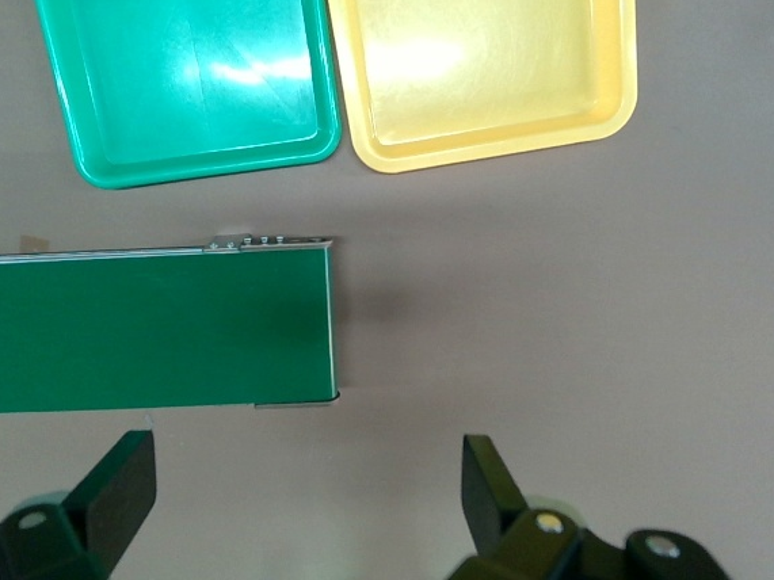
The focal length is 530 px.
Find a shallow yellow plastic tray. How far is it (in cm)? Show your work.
Location: (487, 41)
Edge pixels: (338, 51), (634, 44)
Size in the image = sqrt((634 - 338)^2 + (51 - 44)^2) = 296 px
Real size ≈ 26.5 cm
Distance = focal length * real size / size in the image = 530 * 26.5 / 296 = 47.4 cm
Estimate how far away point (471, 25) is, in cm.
48.2
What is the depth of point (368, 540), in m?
0.622
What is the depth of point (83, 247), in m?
0.533
